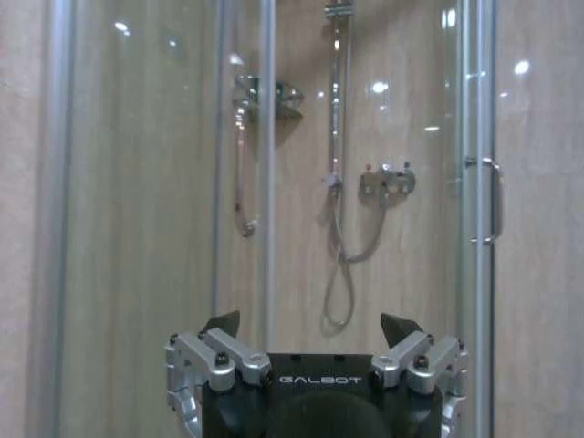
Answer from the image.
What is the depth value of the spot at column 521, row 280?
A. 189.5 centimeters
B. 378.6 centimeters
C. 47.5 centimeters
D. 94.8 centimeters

D

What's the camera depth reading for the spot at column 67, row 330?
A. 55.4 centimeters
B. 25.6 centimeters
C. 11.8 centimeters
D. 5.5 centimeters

A

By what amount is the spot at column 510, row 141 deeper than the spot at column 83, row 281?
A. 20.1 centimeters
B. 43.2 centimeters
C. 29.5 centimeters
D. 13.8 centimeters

B

